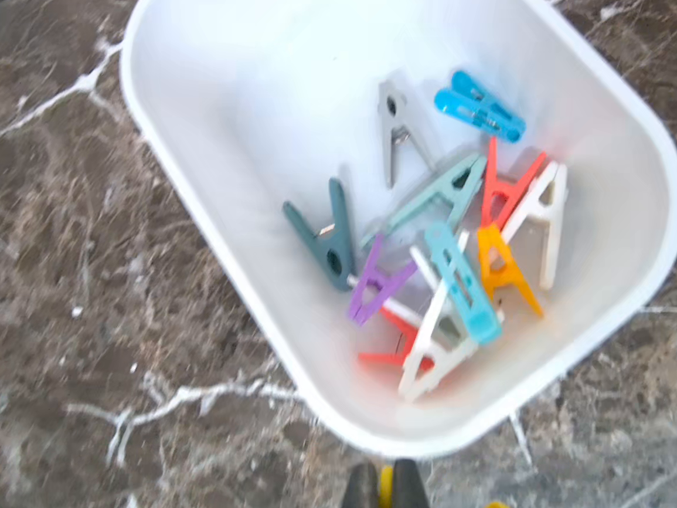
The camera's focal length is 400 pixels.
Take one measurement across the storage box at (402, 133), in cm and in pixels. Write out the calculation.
True size ≈ 16.3 cm
Opposite edges: (229, 279), (552, 8)
Size in the image = √((552 − 229)² + (279 − 8)²) = 422 px
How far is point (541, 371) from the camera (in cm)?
14.0
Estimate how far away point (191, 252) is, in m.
0.249
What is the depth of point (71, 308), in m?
0.262
